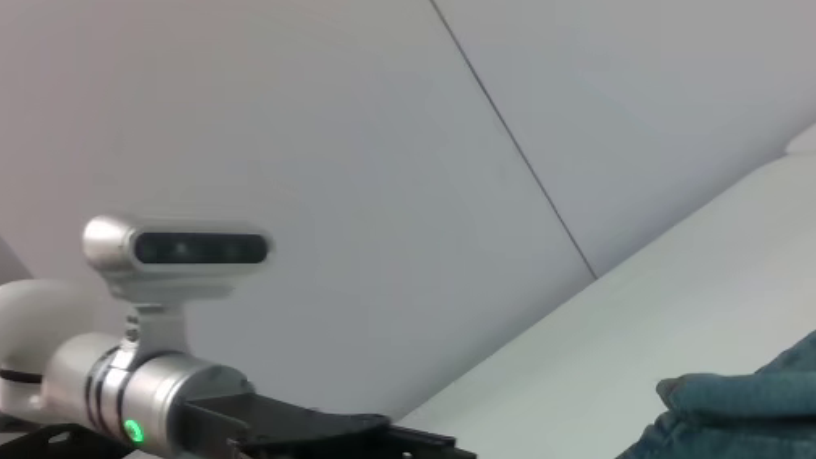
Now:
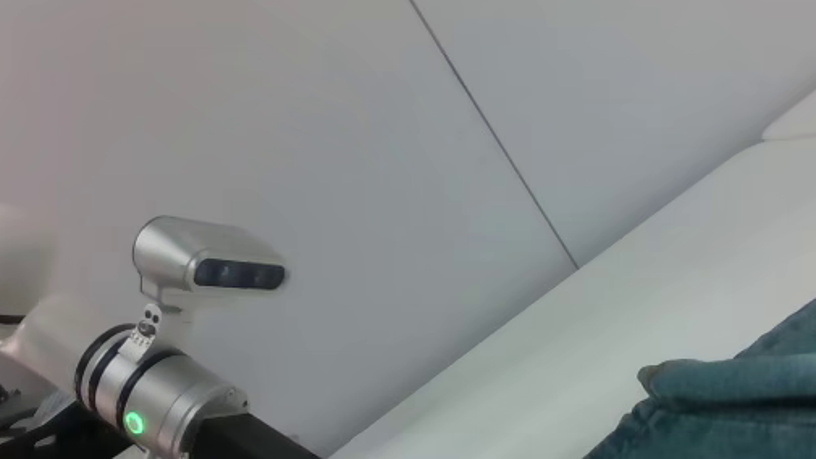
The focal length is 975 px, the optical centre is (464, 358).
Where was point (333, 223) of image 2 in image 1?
[353, 228]
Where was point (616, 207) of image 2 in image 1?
[636, 218]
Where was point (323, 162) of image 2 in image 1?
[346, 166]
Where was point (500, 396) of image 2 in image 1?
[516, 405]
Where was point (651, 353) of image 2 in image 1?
[670, 365]
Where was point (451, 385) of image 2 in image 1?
[467, 392]
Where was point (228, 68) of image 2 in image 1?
[254, 71]
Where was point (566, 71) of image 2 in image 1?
[590, 82]
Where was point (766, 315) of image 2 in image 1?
[788, 331]
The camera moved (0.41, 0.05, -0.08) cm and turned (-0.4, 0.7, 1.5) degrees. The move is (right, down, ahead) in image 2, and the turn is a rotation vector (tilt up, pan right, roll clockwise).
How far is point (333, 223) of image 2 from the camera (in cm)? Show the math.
Match in image 1: (353, 228)
Lens distortion: small
With the camera's turn undone = (353, 228) rotated by (0.4, -0.7, -1.5) degrees = (337, 224)
Shift in x = 337 - 333 = 4 px, too small to triangulate
Estimated depth ≈ 86.2 cm
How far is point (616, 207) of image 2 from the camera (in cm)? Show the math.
Match in image 1: (636, 218)
Lens distortion: small
With the camera's turn undone = (636, 218) rotated by (0.4, -0.7, -1.5) degrees = (620, 207)
Shift in x = 620 - 616 = 4 px, too small to triangulate
Estimated depth ≈ 93.1 cm
